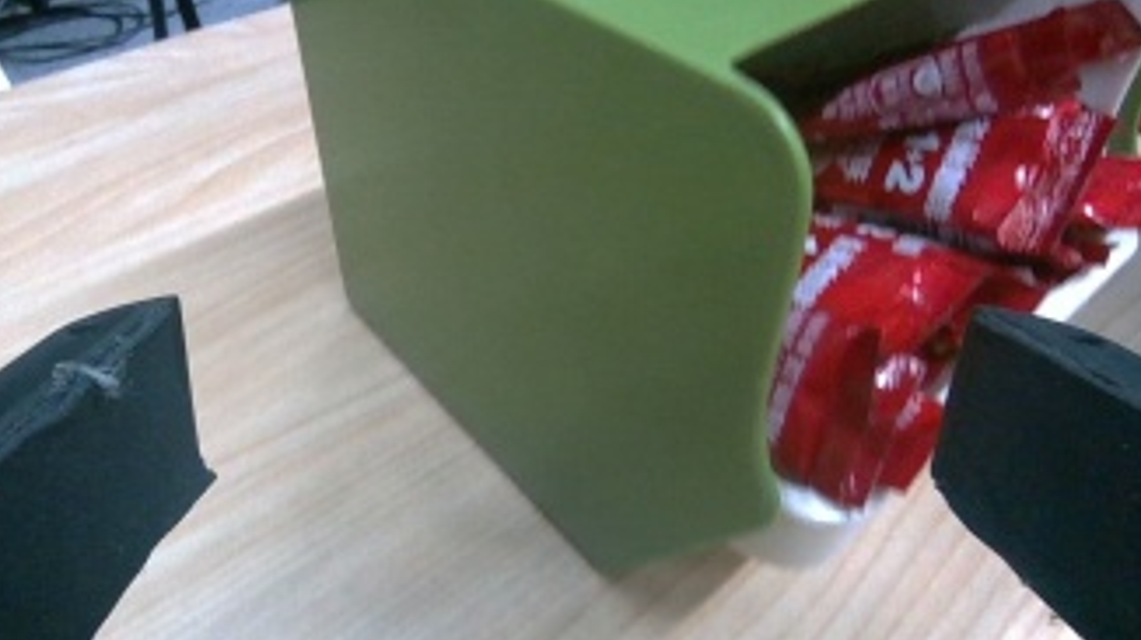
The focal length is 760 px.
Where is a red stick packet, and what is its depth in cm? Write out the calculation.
Position in the image: (1006, 68)
Endpoints: (960, 39), (983, 112)
Size in the image = sqrt((983 - 960)^2 + (112 - 39)^2) = 77 px
Actual size ≈ 1.5 cm
Distance = focal length * actual size / size in the image = 760 * 1.5 / 77 = 14.8 cm
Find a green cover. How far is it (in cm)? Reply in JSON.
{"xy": [568, 166], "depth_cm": 12.2}
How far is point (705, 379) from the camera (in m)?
0.12
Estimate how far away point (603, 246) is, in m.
0.12
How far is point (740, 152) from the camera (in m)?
0.09
